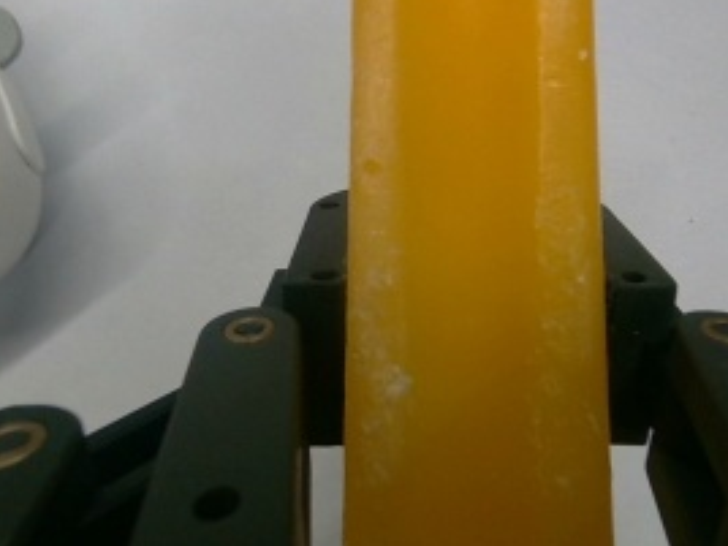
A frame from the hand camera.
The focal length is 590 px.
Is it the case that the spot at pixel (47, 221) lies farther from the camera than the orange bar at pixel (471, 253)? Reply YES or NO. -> YES
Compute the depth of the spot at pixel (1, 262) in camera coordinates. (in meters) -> ~0.175 m
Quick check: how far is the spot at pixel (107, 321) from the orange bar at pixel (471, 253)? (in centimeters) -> ~16.4 cm
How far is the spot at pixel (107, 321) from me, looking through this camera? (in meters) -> ~0.201 m
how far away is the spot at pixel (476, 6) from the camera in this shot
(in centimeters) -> ~7.1 cm
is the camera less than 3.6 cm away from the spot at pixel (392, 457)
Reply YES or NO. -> NO
